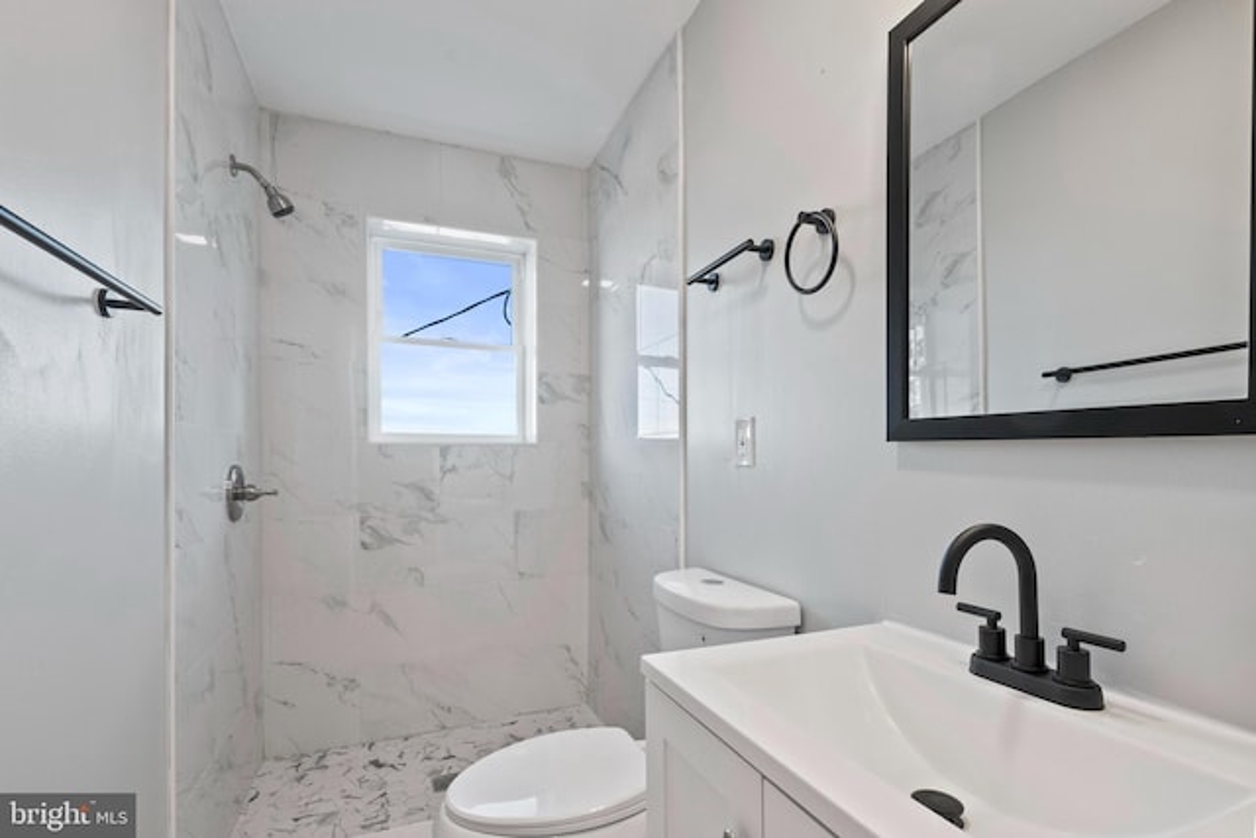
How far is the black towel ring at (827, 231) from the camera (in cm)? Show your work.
Endpoints: (811, 210), (811, 295)
Actual size ≈ 16.7 cm
Size in pixels = 295 - 210 = 85 px
Focal length ≈ 600 px
Depth = focal length * actual size / size in pixels = 600 * 16.7 / 85 = 117.9 cm
